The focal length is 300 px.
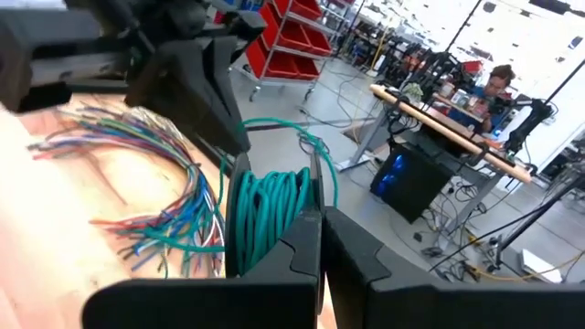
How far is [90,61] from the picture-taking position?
0.150 m

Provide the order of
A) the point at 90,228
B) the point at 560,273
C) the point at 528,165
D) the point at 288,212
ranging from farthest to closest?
the point at 560,273 → the point at 528,165 → the point at 90,228 → the point at 288,212

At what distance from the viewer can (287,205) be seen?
0.363 feet

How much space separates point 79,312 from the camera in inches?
10.55

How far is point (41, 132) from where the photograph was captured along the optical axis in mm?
427

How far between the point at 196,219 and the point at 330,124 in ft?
10.605

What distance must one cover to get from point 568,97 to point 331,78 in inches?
123.85

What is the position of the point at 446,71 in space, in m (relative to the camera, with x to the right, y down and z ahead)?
(1.305, -0.806, 2.517)

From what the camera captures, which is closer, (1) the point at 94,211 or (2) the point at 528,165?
(1) the point at 94,211

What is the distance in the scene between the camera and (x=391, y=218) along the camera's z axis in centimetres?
229.8

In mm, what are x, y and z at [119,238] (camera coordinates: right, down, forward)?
(-204, 84, 344)

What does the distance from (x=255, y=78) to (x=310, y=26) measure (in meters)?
0.824

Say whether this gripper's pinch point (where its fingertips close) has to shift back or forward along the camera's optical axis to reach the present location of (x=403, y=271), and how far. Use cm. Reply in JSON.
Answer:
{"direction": "back", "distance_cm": 4.8}

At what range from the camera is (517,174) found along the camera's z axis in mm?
1837

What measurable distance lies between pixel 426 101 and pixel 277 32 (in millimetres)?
1549

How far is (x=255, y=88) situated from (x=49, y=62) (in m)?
3.245

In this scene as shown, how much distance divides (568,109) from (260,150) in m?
3.483

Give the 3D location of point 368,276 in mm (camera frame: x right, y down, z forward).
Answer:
(15, 22, 60)

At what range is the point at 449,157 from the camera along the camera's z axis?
223.3 centimetres

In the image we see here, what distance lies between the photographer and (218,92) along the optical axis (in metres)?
0.201

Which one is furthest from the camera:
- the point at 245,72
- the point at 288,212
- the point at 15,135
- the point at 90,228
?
the point at 245,72

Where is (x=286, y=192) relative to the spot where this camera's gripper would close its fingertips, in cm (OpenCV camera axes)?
(-1.3, -0.8, 0.5)

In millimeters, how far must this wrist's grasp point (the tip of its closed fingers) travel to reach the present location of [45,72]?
139

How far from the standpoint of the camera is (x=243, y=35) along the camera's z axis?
0.250 m

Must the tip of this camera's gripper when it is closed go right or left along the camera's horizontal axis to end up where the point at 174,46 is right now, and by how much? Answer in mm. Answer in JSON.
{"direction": "left", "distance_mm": 78}

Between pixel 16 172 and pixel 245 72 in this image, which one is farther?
pixel 245 72
